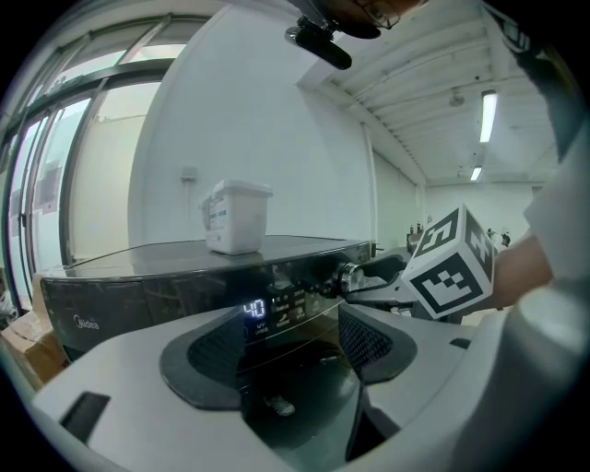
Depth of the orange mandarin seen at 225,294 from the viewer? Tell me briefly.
I don't see any orange mandarin in this image.
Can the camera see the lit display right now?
Yes.
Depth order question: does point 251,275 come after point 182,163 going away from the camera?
No.
